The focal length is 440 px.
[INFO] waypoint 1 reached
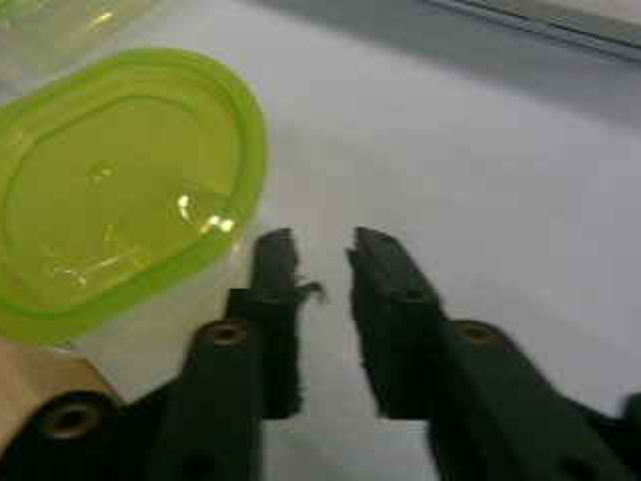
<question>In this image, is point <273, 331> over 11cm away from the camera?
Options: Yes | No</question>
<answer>No</answer>
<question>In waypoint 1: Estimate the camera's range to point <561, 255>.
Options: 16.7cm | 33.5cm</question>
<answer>16.7cm</answer>
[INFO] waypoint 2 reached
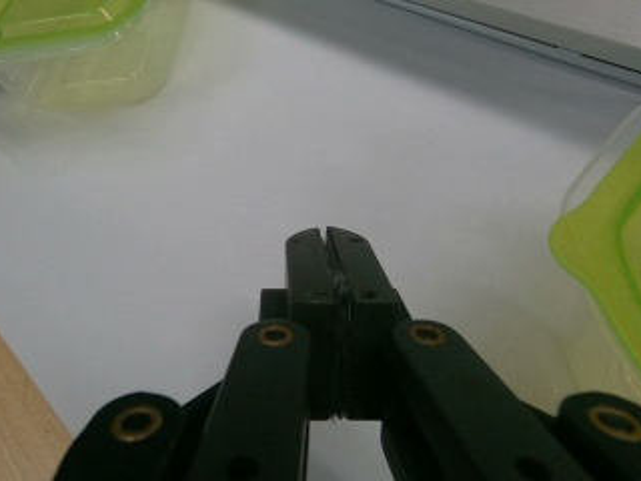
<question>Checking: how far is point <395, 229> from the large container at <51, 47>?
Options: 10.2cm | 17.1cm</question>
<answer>17.1cm</answer>
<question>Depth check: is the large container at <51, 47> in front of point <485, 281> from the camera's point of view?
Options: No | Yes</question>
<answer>No</answer>
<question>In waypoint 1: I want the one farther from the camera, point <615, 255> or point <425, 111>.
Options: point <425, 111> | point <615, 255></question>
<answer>point <425, 111></answer>
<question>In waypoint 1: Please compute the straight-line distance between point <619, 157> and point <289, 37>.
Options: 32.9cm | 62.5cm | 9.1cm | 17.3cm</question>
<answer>17.3cm</answer>
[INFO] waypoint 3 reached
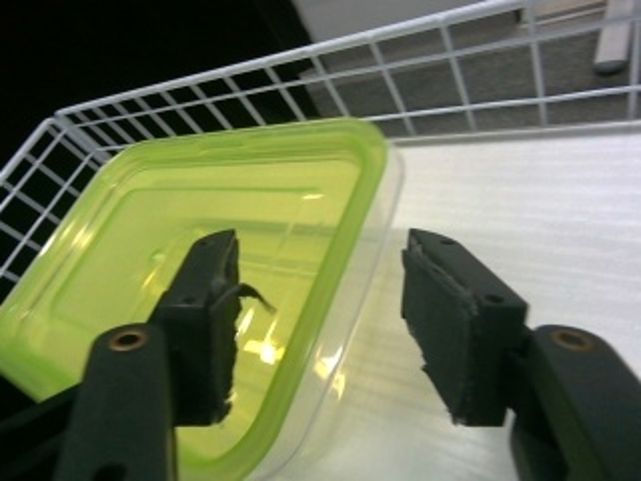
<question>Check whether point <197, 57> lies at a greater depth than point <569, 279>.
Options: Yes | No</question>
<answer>Yes</answer>
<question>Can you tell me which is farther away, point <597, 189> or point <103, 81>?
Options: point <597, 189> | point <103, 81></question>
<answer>point <103, 81></answer>
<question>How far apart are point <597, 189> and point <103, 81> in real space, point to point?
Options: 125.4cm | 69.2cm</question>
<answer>125.4cm</answer>
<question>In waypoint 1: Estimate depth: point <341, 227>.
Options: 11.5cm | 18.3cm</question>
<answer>18.3cm</answer>
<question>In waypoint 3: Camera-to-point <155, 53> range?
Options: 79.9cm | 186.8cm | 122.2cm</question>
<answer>122.2cm</answer>
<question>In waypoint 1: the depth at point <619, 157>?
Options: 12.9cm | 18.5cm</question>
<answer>18.5cm</answer>
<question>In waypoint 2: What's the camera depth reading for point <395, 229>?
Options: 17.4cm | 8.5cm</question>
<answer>17.4cm</answer>
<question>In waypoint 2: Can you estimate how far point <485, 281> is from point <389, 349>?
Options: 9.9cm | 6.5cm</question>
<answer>9.9cm</answer>
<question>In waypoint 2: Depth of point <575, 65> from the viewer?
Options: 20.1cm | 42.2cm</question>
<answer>20.1cm</answer>
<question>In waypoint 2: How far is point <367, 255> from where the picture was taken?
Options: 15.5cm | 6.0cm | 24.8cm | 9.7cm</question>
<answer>9.7cm</answer>
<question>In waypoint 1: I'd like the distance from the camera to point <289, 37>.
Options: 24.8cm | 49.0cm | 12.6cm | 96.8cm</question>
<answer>24.8cm</answer>
